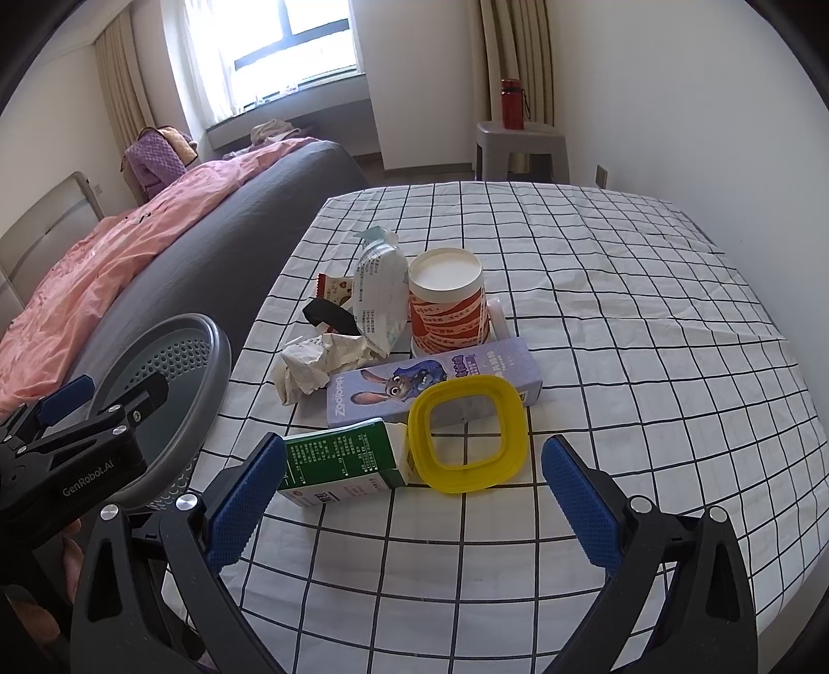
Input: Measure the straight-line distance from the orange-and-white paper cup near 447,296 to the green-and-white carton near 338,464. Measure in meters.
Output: 0.125 m
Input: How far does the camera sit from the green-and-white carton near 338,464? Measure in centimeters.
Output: 17.0 cm
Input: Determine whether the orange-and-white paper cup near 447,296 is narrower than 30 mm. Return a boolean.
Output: False
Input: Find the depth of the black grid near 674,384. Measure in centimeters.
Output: 21.0 cm
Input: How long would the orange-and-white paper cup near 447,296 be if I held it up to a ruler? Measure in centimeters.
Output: 7.6 cm
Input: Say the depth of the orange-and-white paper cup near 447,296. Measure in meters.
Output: 0.207 m
